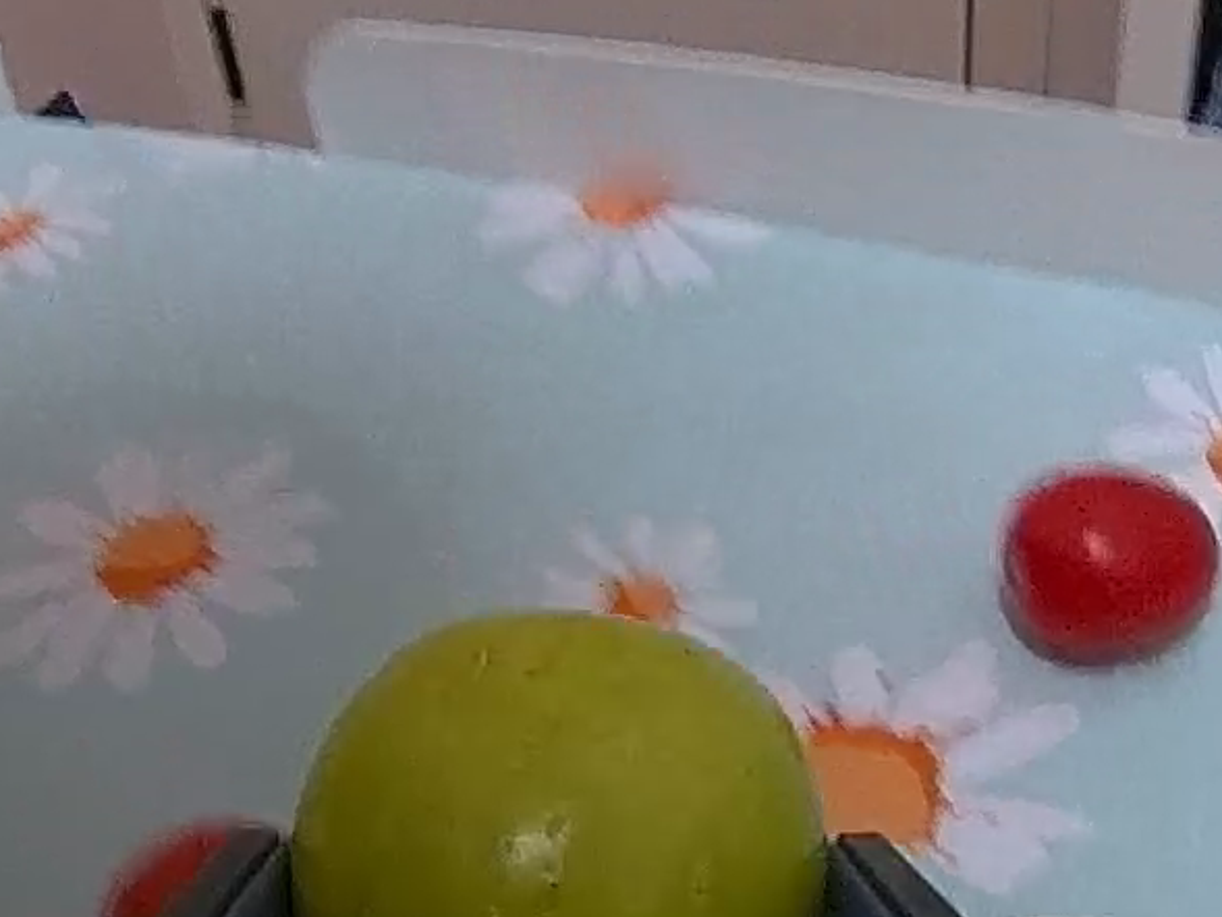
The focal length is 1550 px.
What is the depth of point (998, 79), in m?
1.217
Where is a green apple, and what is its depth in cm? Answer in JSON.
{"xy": [559, 874], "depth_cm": 12.0}
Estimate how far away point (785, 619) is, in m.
0.251
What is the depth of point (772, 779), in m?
0.132
